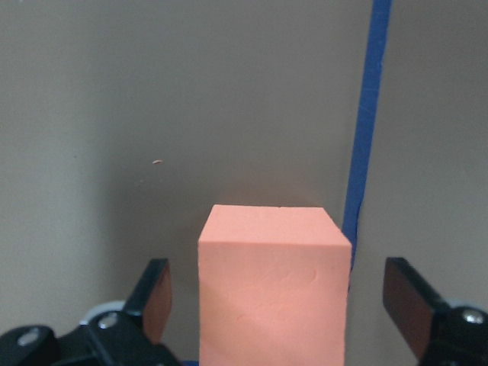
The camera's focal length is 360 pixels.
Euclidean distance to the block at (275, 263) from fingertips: 1.6cm
